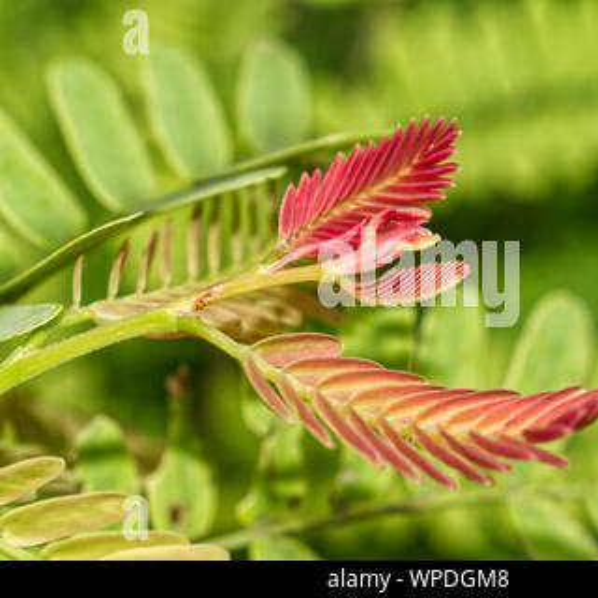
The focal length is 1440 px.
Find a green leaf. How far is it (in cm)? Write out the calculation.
Position in the image: (99, 133)
Edge pixels: (64, 60), (135, 204)
Span in the image = √((135 − 64)² + (204 − 60)²) = 161 px
True span ≈ 1.7 cm
Distance from the camera = focal length × true span / span in the image = 1440 × 1.7 / 161 = 15.2 cm
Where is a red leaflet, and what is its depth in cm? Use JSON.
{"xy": [419, 412], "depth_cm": 11.1}
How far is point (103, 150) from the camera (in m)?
0.154
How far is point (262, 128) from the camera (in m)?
0.167
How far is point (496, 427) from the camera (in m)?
0.109
